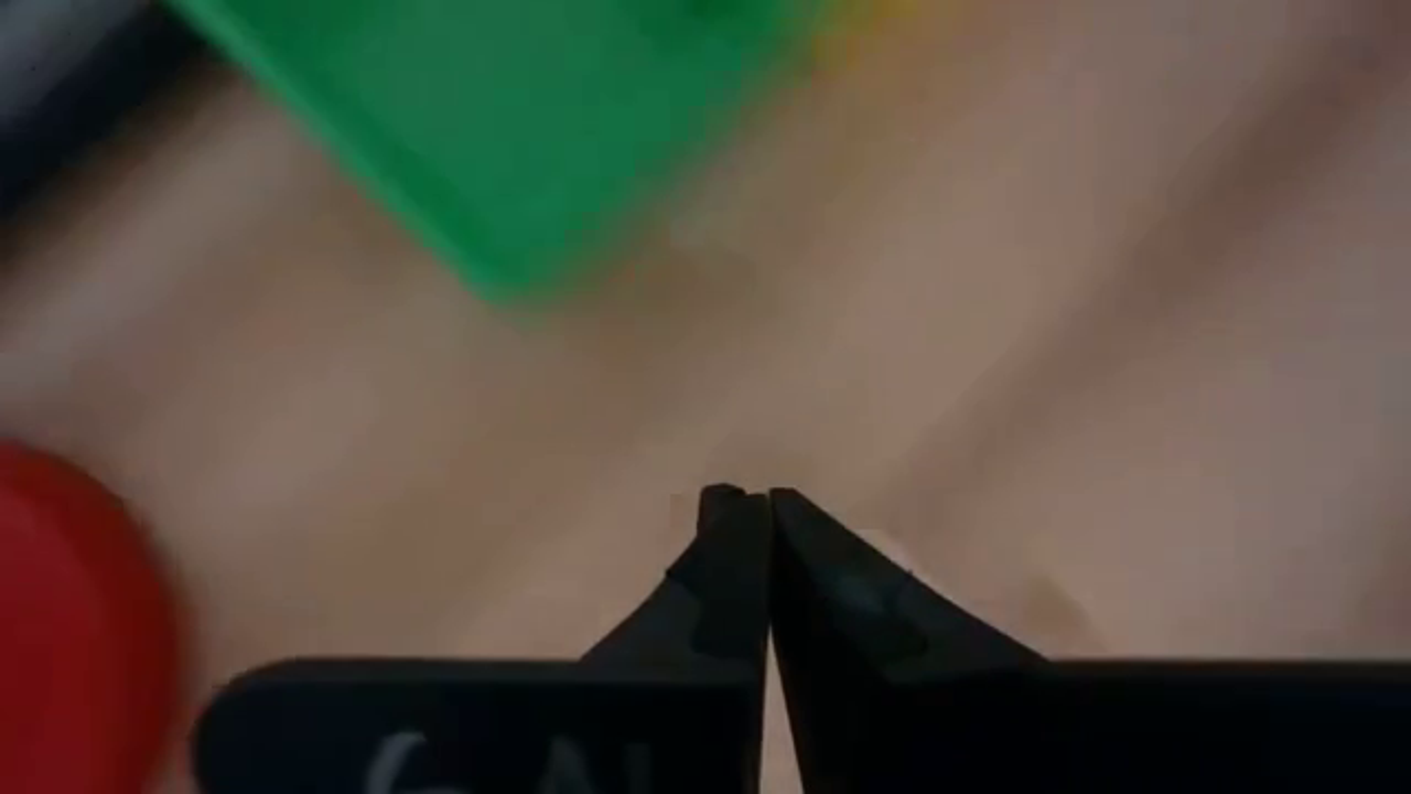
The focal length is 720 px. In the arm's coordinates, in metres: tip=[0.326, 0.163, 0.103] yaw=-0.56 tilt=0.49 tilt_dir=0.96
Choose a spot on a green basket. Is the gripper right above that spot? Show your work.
Green basket: pixel (508, 122)
Spot straight below the gripper: (735, 515)
Offset right in the image ≈ -0.071 m
Offset up in the image ≈ 0.121 m
Image right, in the arm's axes = (cos(yaw), sin(yaw)) = (cos(-0.56), sin(-0.56)) = (0.847, -0.531)
Image up, in the arm's axes = (-sin(yaw), cos(yaw)) = (0.531, 0.847)
Move = offset right × image right + offset up × image up = -0.071 × (0.847, -0.531) + 0.121 × (0.531, 0.847) = (0.004, 0.140) m
New position = tip + move = (0.326, 0.163) + (0.004, 0.140) = (0.330, 0.303) m
Length of the move = √(0.004² + 0.140²) = 0.140 m
Lined up (within 0.02 m)? 0.140 ≥ 0.02, so no
